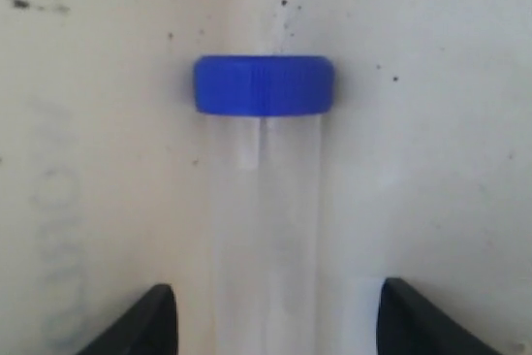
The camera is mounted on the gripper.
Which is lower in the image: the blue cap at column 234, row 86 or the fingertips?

the fingertips

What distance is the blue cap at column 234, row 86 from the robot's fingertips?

57 mm

